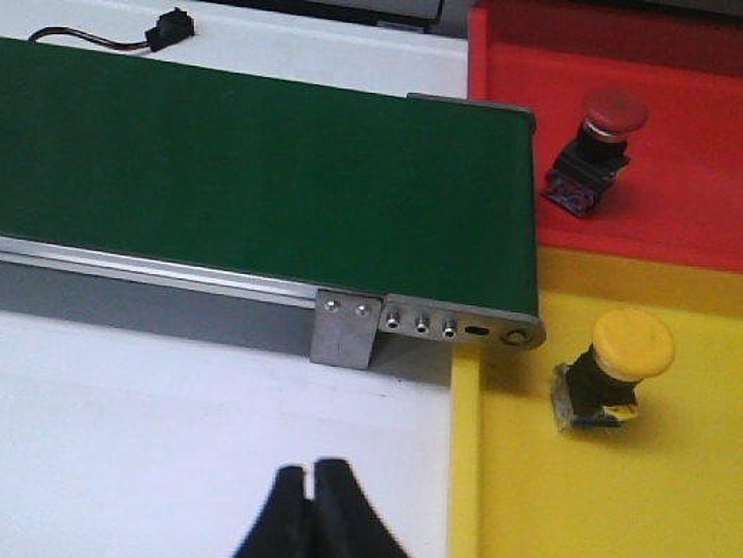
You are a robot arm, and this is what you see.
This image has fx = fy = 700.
how wide would u say the red button at pixel [616, 110] is
a: 2.2 inches
b: 3.5 inches
c: 1.4 inches
c
Width of the yellow button at pixel [632, 343] please.
a: 1.4 inches
b: 0.9 inches
a
What's the depth to the red button at pixel [616, 110]?
a: 23.7 inches
b: 49.2 inches
c: 34.2 inches
d: 16.4 inches
d
Which is the far one, the red tray at pixel [686, 203] or the yellow button at pixel [632, 343]?
a: the red tray
b: the yellow button
a
